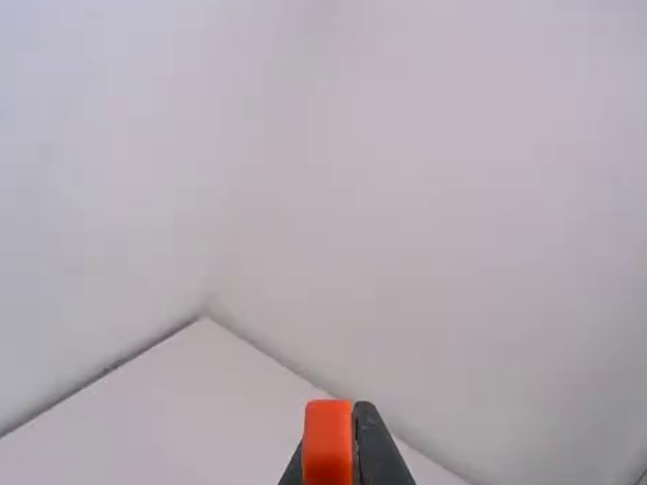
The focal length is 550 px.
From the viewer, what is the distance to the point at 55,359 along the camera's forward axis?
2.249 ft

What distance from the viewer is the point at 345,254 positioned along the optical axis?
0.941m

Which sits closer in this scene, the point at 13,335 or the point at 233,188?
the point at 13,335

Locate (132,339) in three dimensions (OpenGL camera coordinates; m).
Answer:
(-0.292, -0.149, -0.846)

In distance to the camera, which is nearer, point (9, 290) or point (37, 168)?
point (37, 168)

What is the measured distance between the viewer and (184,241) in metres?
0.838

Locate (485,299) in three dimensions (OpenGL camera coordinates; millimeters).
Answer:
(260, -91, -872)

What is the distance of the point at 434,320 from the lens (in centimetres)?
90.8

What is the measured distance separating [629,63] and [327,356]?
66.9 centimetres

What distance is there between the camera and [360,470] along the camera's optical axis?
0.069 metres

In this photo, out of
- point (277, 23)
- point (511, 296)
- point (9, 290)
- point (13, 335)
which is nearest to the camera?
point (9, 290)

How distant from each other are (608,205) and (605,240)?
5.2cm

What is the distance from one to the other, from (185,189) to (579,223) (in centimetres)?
57.5

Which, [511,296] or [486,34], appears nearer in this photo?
[486,34]

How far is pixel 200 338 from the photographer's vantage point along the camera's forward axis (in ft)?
3.221

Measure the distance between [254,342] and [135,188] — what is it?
0.464m

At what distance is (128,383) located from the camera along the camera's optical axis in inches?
31.64

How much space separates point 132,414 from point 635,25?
2.855 feet

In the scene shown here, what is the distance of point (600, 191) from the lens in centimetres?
78.3

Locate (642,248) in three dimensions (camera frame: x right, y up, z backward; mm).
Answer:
(465, -9, -778)

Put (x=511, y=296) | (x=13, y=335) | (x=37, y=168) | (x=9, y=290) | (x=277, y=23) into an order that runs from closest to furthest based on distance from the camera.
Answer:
(x=37, y=168), (x=9, y=290), (x=13, y=335), (x=277, y=23), (x=511, y=296)

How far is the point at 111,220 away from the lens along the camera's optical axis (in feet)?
2.128

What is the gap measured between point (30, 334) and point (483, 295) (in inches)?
25.08
